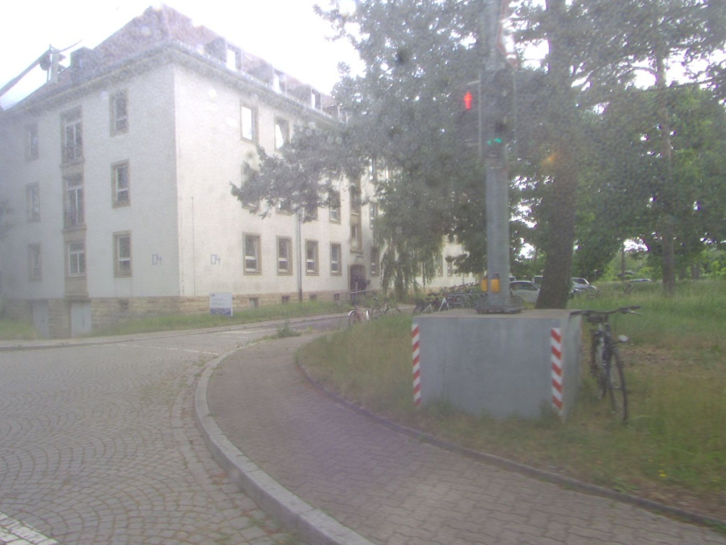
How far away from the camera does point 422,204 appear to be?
89.8 feet

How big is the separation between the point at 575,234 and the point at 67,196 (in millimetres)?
26637

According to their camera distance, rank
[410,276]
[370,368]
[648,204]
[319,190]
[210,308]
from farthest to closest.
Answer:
1. [410,276]
2. [210,308]
3. [319,190]
4. [648,204]
5. [370,368]

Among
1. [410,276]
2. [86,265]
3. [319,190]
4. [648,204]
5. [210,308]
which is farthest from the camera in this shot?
[410,276]

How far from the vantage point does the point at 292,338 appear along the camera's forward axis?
14585mm

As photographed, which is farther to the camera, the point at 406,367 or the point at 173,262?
the point at 173,262

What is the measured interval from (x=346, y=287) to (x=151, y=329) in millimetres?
18998

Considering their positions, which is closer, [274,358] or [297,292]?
[274,358]

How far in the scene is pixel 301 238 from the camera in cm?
3193

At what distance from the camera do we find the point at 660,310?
14.8m

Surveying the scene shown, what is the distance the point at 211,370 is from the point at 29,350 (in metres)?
7.35

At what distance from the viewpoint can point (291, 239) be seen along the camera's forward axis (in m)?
31.1

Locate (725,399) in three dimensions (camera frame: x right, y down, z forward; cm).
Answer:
(344, 118, 529)

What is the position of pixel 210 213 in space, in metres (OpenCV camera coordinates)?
(-7.64, -2.86, 25.14)

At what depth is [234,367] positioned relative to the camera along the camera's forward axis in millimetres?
9214

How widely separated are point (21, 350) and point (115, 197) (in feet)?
47.5

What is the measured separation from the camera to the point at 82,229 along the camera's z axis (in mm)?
27009

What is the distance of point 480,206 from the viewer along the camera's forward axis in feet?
84.4

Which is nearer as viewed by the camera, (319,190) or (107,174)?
(319,190)

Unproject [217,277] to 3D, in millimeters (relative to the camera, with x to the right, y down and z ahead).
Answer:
(-7394, 260, 25428)

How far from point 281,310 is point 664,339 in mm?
17646

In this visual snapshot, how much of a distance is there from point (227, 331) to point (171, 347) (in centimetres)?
472

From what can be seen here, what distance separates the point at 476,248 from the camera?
26328mm
